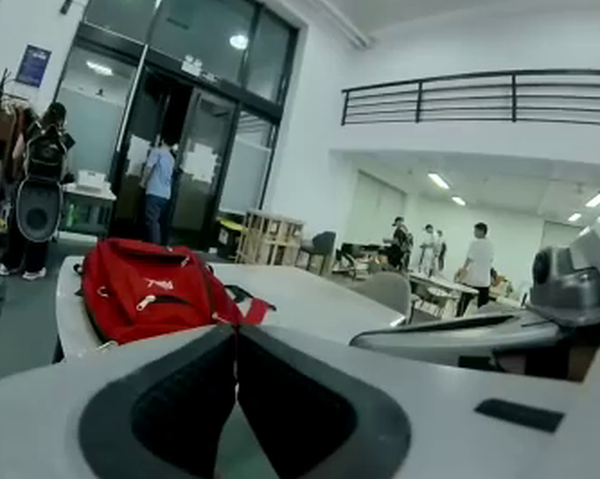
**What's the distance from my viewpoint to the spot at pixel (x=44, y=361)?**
Roughly 1.01 metres from the viewpoint.

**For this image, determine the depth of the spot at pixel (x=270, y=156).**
The spot at pixel (x=270, y=156) sits about 4.60 metres away.

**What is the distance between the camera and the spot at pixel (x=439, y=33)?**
Maybe 3.97 metres.

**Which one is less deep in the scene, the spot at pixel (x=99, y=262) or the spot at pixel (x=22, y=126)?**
The spot at pixel (x=99, y=262), it seems.

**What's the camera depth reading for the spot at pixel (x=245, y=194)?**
Roughly 4.44 metres from the viewpoint.

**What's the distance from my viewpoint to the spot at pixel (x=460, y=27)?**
It's about 3.70 metres away.

